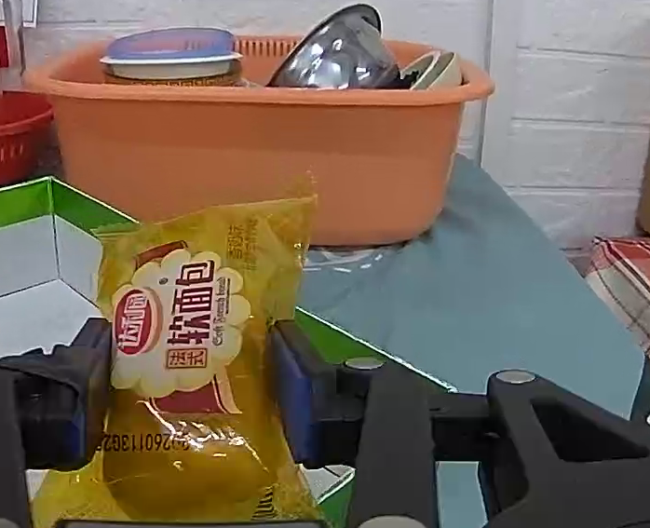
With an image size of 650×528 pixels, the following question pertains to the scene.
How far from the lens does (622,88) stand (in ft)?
2.29

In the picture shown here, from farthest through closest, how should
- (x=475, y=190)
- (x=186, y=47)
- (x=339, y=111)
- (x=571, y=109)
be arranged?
1. (x=571, y=109)
2. (x=475, y=190)
3. (x=186, y=47)
4. (x=339, y=111)

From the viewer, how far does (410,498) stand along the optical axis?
0.07 metres

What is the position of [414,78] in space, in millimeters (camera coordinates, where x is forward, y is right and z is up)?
(470, 65, 127)

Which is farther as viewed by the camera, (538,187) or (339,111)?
(538,187)

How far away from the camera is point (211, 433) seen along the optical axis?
0.419 ft

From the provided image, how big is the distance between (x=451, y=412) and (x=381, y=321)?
30.0 centimetres

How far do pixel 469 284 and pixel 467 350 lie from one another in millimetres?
79

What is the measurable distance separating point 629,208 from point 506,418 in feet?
2.48

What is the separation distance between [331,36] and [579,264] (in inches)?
18.00

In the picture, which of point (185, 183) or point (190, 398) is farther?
point (185, 183)

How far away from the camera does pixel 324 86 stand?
421 mm

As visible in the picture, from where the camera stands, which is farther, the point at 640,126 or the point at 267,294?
the point at 640,126

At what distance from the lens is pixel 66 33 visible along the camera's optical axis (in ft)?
2.05

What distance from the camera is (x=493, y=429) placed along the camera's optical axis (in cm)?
9.3

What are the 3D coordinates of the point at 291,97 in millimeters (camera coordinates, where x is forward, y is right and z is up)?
(394, -18, 96)

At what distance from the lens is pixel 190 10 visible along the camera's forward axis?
628 millimetres

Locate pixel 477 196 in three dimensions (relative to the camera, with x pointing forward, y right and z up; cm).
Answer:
(58.6, 13.2, 5.4)

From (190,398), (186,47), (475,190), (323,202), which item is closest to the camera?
(190,398)

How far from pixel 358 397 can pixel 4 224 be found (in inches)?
12.91

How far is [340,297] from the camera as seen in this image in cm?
42.4

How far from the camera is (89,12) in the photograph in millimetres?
619

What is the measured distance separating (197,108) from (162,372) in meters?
0.30
